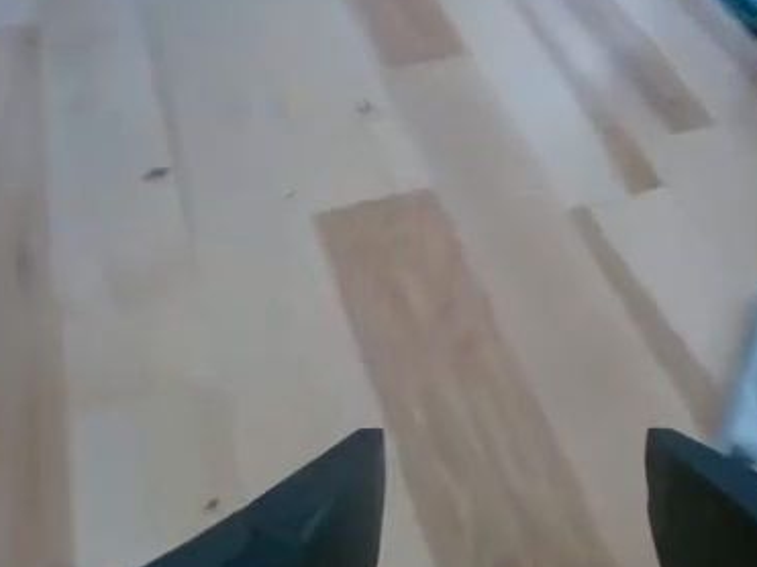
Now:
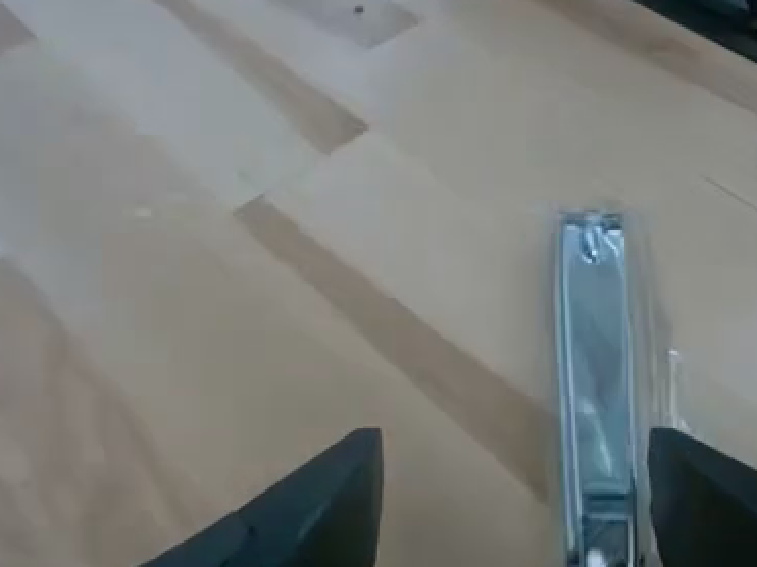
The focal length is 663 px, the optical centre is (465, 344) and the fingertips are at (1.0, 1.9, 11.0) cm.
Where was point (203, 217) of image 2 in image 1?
[549, 208]
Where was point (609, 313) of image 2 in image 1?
out of view
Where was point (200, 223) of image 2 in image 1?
[547, 212]
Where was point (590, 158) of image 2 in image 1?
out of view
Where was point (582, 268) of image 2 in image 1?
out of view
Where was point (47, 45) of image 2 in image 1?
[475, 62]
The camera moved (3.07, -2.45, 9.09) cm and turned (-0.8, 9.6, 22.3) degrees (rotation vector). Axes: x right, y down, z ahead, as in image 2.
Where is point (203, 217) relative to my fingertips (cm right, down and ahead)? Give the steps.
Same point in image 1: (549, 208)
Lens distortion: small
With the camera's turn undone = (549, 208) rotated by (0.8, -9.6, -22.3) degrees = (381, 198)
Disparity in x = 381 - 203 = 178 px
Pixels from centre = 381 - 465 = -84 px
Depth = (focal length * move right - pixels from centre * move ahead) / disparity = (663 * 3.07 - (-84) * 9.09) / 178 = (2035.41 - (-763.56)) / 178 = 2798.97 / 178 = 15.7 cm
Right of the camera = (x - centre x) * depth / focal length = (203 - 465) * 15.7 / 663 = -6.2 cm
Down from the camera = (y - centre y) * depth / focal length = (217 - 344) * 15.7 / 663 = -3.0 cm
Offset = (right, down, depth) - fingertips = (-6.2, -3.0, 15.7) - (1.0, 1.9, 11.0) = (-7.2, -4.9, 4.7) cm
Would the fingertips close on that exact spot? no
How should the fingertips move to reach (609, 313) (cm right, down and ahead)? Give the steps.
Same point in image 1: out of view, so can't triangulate
Estimated depth ≈ 13.7 cm
Right of the camera = (x - centre x) * depth / focal length = (609 - 465) * 13.7 / 663 = 3.0 cm
Down from the camera = (y - centre y) * depth / focal length = (313 - 344) * 13.7 / 663 = -0.6 cm
Offset = (right, down, depth) - fingertips = (3.0, -0.6, 13.7) - (1.0, 1.9, 11.0) = (2.0, -2.5, 2.7) cm
Would the fingertips close on that exact spot? no
